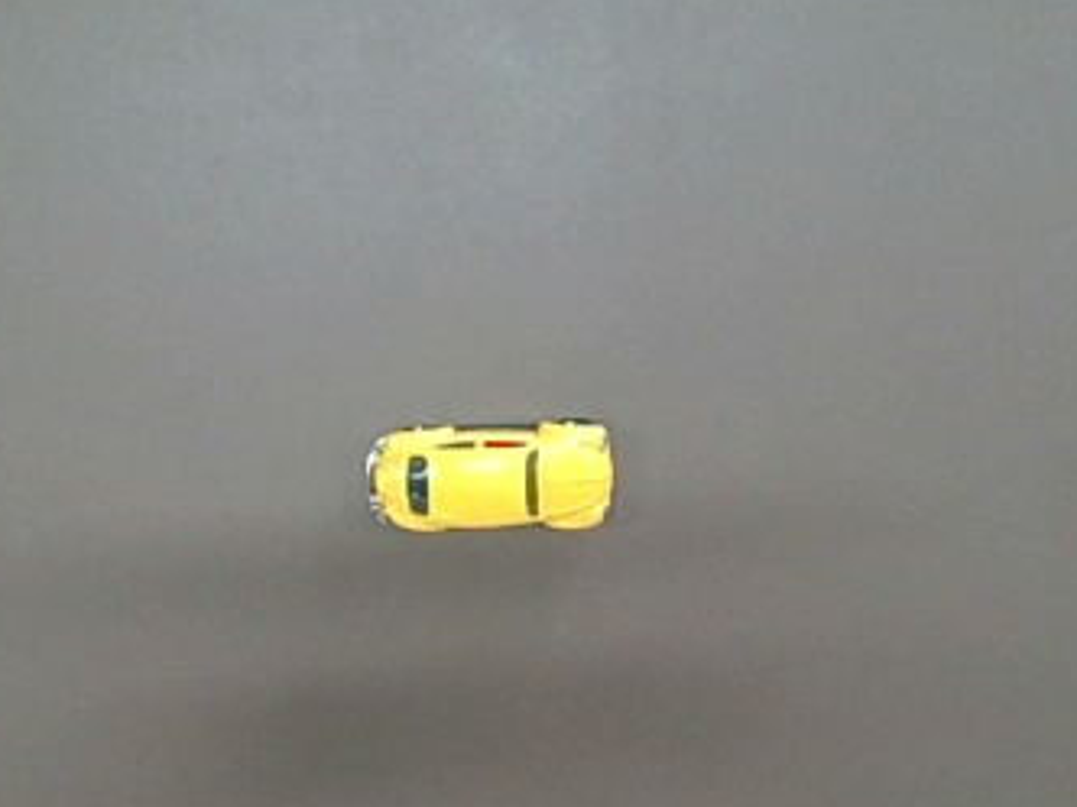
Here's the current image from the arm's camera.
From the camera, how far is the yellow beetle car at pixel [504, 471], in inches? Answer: approx. 21.6 inches
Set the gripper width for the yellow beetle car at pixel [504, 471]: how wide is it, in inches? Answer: approx. 1.8 inches
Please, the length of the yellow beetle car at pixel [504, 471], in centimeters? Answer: approx. 10.8 centimeters
